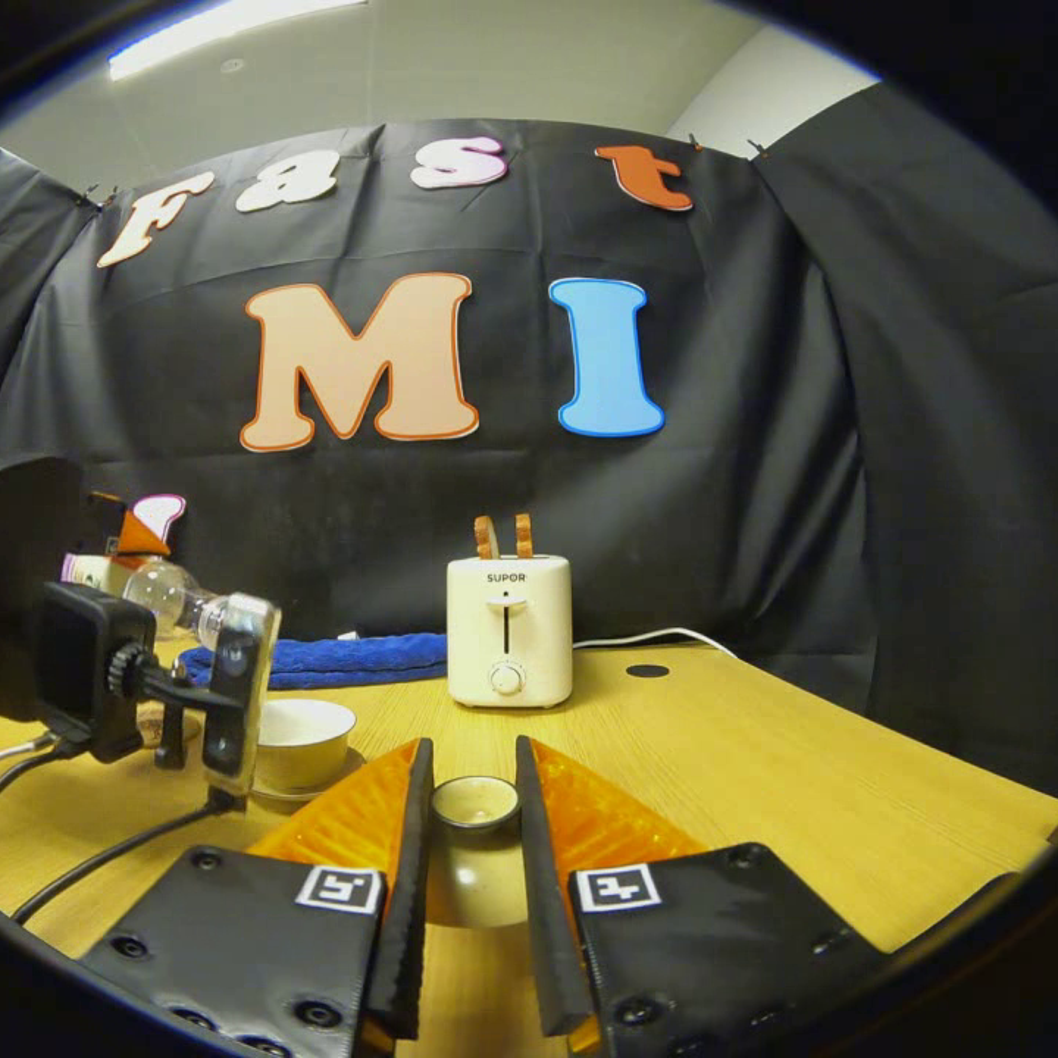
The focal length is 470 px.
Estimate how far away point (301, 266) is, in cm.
69.7
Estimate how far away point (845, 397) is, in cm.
56.3
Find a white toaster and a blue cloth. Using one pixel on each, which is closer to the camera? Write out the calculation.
White toaster: pixel (509, 592), depth: about 44.9 cm
Blue cloth: pixel (391, 659), depth: about 57.1 cm
Depths: 44.9 < 57.1
Closer to the camera: white toaster
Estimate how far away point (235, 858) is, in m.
0.06
